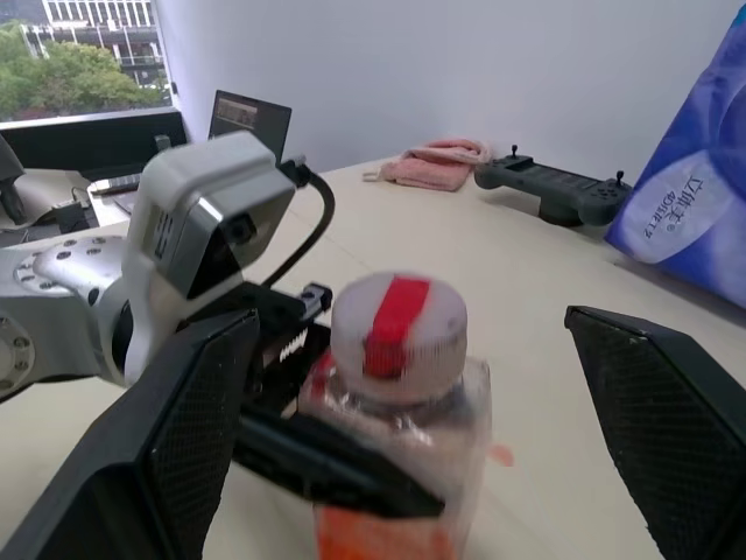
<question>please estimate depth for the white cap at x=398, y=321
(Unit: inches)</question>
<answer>4.5 inches.</answer>
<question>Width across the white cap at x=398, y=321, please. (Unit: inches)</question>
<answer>1.4 inches.</answer>
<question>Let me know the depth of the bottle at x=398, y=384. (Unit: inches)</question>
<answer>4.4 inches.</answer>
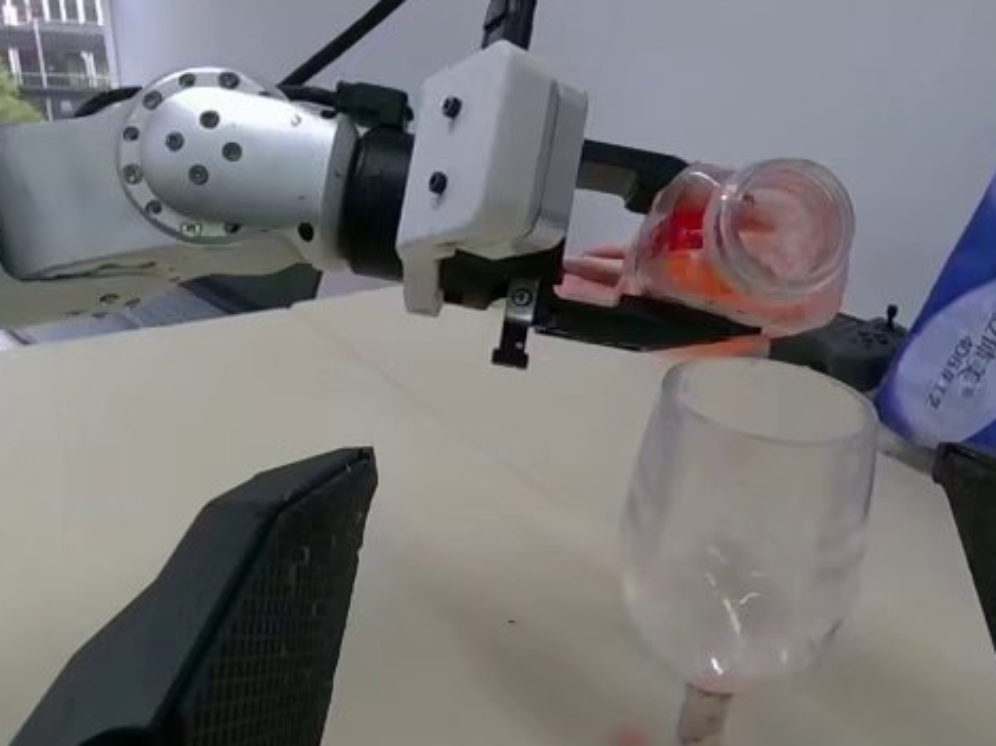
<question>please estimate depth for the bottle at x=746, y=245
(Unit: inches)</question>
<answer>8.9 inches.</answer>
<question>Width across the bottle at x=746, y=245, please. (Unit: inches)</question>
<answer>2.3 inches.</answer>
